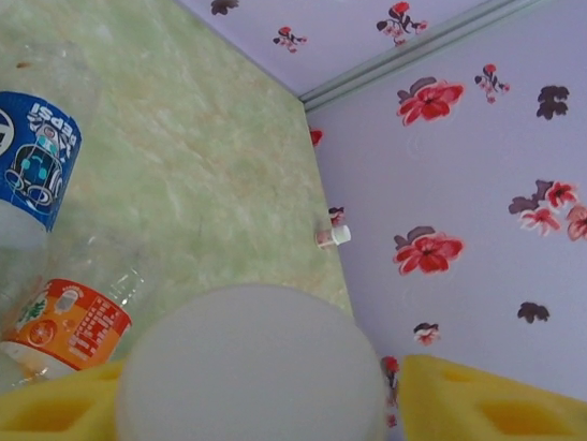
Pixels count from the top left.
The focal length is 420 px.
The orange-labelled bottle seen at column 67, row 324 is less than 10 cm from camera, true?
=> nope
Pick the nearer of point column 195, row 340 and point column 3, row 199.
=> point column 195, row 340
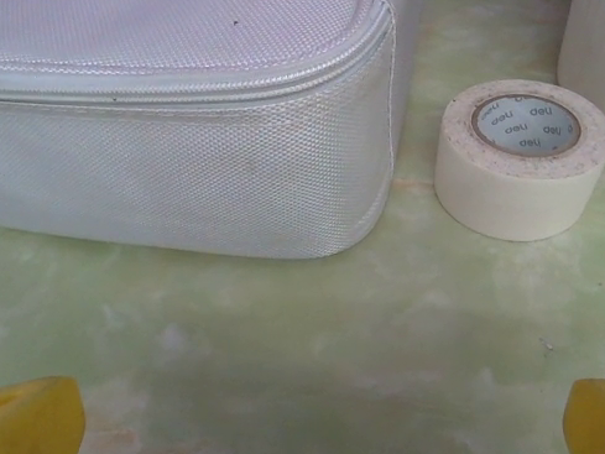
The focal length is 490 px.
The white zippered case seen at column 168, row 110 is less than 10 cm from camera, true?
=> nope
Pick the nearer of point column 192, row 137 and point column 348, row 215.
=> point column 192, row 137
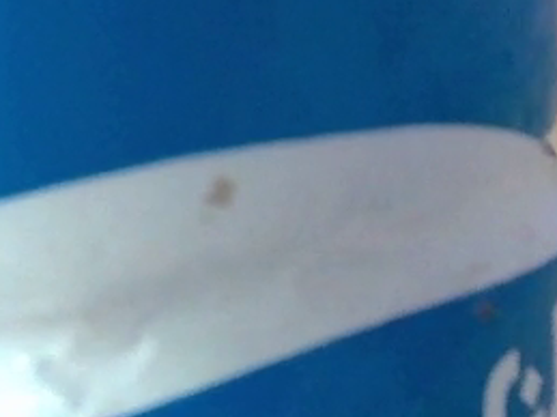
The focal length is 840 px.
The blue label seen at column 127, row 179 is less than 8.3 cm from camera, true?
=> yep
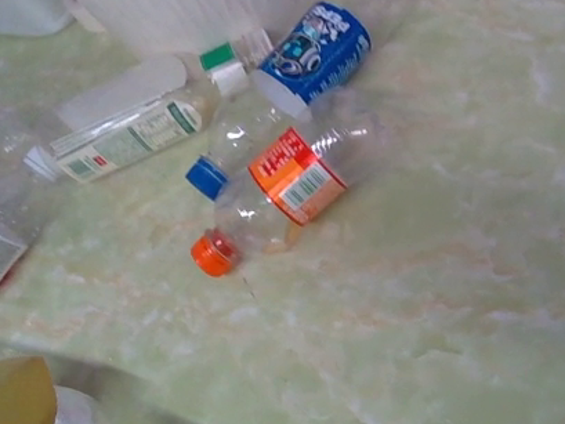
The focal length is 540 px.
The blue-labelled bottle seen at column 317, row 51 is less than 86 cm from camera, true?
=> yep
